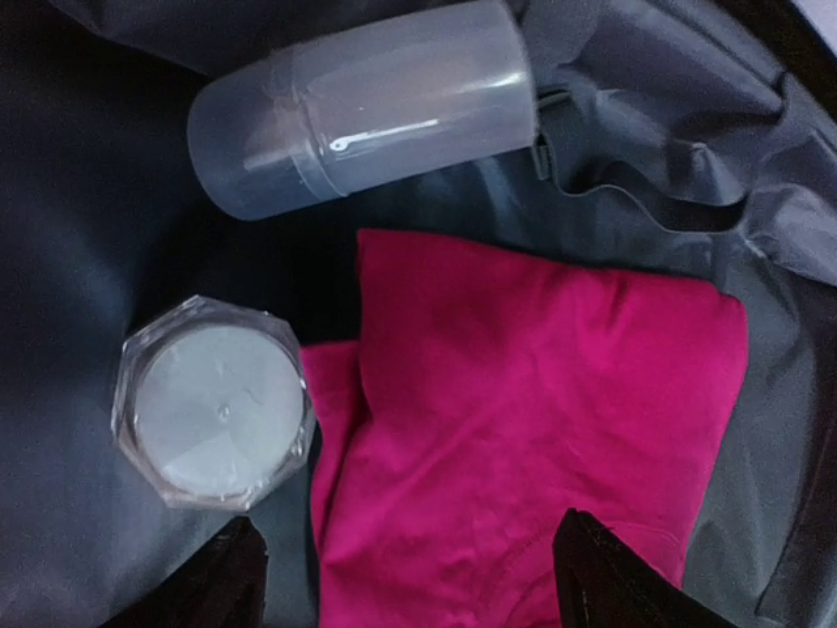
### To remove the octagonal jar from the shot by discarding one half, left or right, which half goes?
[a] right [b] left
[b] left

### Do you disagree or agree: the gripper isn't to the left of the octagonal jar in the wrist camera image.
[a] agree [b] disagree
[a] agree

